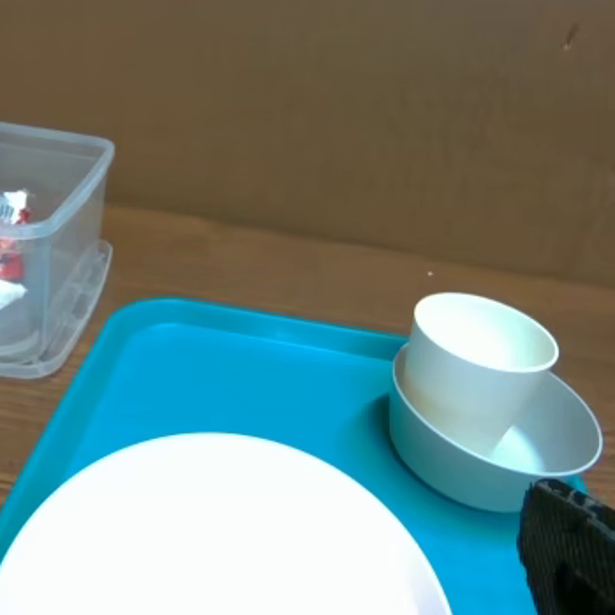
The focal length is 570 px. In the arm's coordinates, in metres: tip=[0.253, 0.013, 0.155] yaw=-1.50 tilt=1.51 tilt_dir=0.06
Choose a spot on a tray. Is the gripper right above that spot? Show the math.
Tray: pixel (200, 367)
Where the gripper would land: below the picture
Error right in the picture ≈ -0.008 m
Error up in the picture ≈ 0.250 m
Picture right, in the arm's axes = (cos(yaw), sin(yaw)) = (cos(-1.50), sin(-1.50)) = (0.071, -0.997)
Picture up, in the arm's axes = (-sin(yaw), cos(yaw)) = (0.997, 0.071)
Move = error right * picture right + error up * picture up = -0.008 * (0.071, -0.997) + 0.250 * (0.997, 0.071) = (0.249, 0.026) m
New position = tip + move = (0.253, 0.013) + (0.249, 0.026) = (0.502, 0.039) m
Distance to move = sqrt(0.249^2 + 0.026^2) = 0.250 m
Lined up (within 0.02 m)? 0.250 >= 0.02, so no
